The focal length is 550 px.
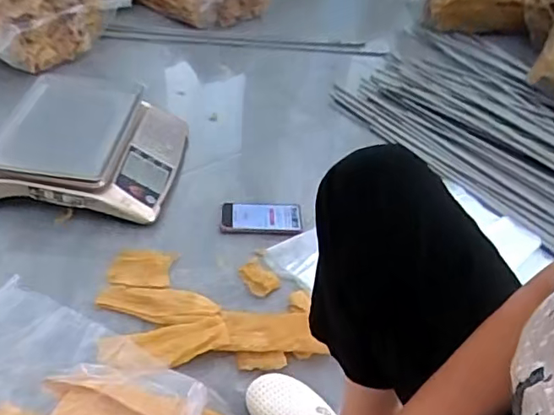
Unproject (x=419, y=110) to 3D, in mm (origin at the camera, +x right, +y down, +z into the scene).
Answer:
(357, -244, 1395)

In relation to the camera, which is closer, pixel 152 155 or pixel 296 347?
pixel 296 347

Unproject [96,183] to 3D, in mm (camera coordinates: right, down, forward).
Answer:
(-334, -45, 1010)

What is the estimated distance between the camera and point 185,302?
90.6 centimetres

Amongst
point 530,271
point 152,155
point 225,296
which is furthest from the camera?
point 152,155

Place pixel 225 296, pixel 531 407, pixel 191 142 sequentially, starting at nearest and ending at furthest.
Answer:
1. pixel 531 407
2. pixel 225 296
3. pixel 191 142

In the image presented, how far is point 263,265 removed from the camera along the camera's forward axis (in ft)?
3.215

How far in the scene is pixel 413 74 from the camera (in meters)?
1.487

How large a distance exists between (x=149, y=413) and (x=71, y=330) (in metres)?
0.258

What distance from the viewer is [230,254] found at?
1.017 m

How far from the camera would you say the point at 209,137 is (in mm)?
1311

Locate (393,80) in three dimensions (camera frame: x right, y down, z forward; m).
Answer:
(0.306, -0.333, 1.457)

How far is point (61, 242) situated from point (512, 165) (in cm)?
100.1

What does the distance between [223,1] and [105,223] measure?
953mm

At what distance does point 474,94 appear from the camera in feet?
4.795

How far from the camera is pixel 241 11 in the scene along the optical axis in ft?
5.697

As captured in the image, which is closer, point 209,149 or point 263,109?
point 209,149

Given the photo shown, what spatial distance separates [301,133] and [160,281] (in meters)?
0.643

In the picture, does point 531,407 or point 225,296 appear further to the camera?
point 225,296

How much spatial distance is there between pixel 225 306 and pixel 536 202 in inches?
28.02

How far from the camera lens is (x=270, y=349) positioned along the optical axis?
84.6cm

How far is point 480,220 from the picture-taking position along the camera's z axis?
3.718ft

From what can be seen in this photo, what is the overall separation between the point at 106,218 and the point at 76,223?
6.2 cm
